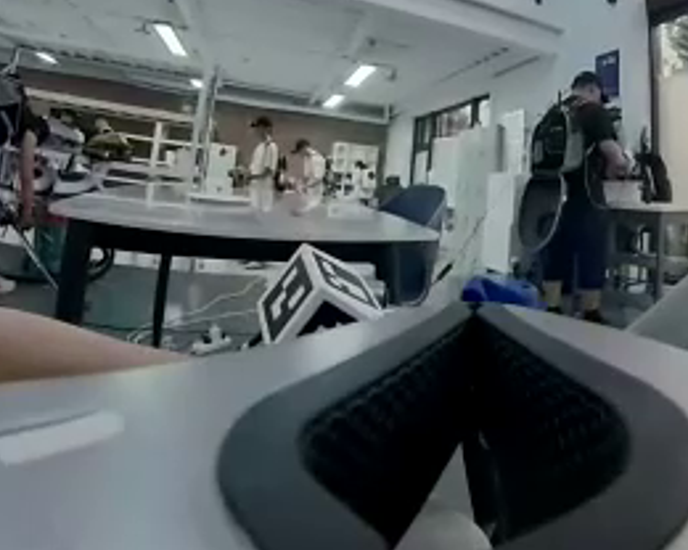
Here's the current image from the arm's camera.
how far apart the point at (x=279, y=104) and the point at (x=512, y=252)
I need it in centimetres.

Approximately 446 cm

Tell me the distance from the viewpoint to the point at (x=279, y=104). I need it in centimetres.

Approximately 617 cm

Of the point at (x=300, y=271) and the point at (x=512, y=265), which has the smaller depth?

The point at (x=300, y=271)

Depth of the point at (x=559, y=80) from the viewer in centimetres?

Approximately 328 cm

